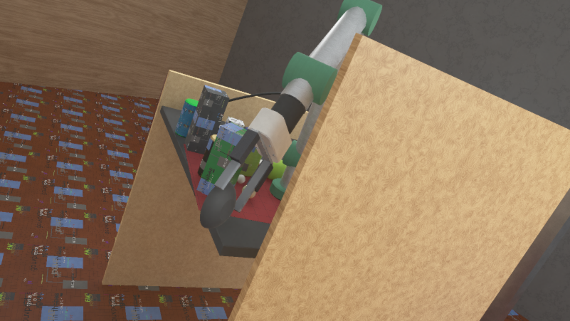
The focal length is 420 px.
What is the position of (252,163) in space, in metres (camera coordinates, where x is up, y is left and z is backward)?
(-0.009, 0.102, -1.308)

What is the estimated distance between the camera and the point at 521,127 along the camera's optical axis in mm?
881

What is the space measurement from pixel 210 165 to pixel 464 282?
28.34 inches

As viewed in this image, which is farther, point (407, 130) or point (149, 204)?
point (149, 204)

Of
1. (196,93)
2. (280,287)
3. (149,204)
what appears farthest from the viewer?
(149,204)

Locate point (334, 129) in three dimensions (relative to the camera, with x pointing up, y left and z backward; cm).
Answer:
(5.2, -8.2, -69.0)

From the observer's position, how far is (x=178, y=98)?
5.450 ft

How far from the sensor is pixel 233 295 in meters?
2.20

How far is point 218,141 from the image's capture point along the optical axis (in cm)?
106.9

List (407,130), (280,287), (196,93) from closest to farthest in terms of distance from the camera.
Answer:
(407,130) → (280,287) → (196,93)

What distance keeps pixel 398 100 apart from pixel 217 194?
349 mm

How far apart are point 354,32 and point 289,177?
479 millimetres

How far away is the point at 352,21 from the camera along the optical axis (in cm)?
97.3

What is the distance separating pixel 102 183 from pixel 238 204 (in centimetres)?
217.2

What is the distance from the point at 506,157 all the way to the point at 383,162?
0.33 m

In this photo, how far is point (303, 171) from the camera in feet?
2.31

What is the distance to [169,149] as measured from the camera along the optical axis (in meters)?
1.75

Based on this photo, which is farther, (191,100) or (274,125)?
(191,100)

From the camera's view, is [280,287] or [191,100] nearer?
[280,287]

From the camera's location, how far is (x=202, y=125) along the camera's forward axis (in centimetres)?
131.3

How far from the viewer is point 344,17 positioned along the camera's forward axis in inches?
38.83

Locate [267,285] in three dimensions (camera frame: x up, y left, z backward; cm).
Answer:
(-23.7, 3.3, -79.7)

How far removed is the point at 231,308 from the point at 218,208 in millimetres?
1538
